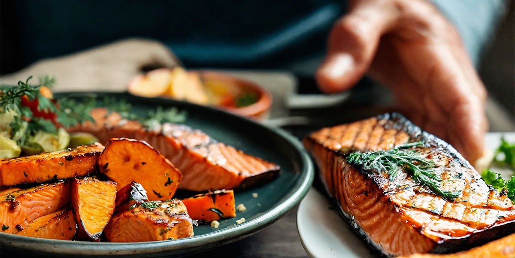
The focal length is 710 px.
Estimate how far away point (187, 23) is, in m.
0.861
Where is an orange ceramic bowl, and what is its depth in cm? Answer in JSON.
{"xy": [236, 94], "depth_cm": 71.5}
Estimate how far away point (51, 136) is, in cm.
47.8
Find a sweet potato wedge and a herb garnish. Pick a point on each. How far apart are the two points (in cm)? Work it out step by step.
Sweet potato wedge: at (150, 222), depth: about 38.4 cm
Herb garnish: at (406, 163), depth: about 42.0 cm
Gap in the image plane: about 15.0 cm
Depth gap = 42.0 - 38.4 = 3.6 cm
Straight-line distance = sqrt(gap in the image plane^2 + depth gap^2) = sqrt(15.0^2 + 3.6^2) = 15.4 cm
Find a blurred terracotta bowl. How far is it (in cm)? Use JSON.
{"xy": [205, 90], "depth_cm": 72.1}
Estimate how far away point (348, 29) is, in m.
0.593
